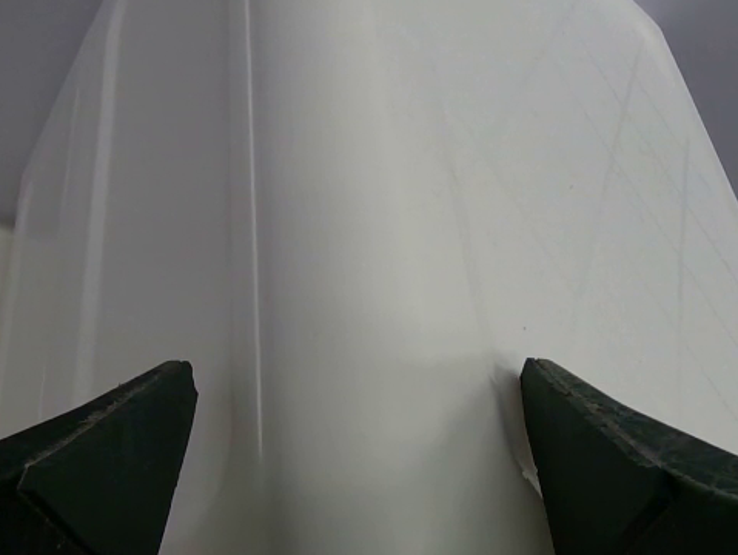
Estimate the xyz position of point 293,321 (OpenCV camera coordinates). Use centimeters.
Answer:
(-1.6, 1.0, 13.0)

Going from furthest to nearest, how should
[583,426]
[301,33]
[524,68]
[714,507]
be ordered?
[524,68] > [301,33] > [583,426] > [714,507]

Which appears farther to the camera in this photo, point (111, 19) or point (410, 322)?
point (111, 19)

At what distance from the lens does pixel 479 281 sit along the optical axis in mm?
159

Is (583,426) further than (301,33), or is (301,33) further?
(301,33)

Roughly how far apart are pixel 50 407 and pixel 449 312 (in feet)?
0.66

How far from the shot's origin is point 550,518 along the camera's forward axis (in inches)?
4.87

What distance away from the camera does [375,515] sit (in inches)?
4.39

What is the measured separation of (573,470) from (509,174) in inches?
4.30

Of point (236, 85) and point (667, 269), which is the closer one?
point (236, 85)

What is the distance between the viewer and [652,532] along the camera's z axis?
0.252 feet

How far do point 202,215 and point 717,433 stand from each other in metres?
0.19

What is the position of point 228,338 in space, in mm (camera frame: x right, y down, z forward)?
(-34, 15, 147)

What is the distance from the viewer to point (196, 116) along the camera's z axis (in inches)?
7.56

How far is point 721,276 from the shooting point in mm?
297

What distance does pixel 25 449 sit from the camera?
90 millimetres

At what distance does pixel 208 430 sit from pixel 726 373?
21.3cm

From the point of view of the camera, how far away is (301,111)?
0.15m

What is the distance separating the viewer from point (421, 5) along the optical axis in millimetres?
204

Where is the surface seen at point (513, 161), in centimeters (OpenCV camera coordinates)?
(4.8, -3.8, 20.1)

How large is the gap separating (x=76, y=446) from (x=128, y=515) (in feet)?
0.08

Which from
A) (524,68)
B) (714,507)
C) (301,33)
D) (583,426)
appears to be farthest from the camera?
(524,68)
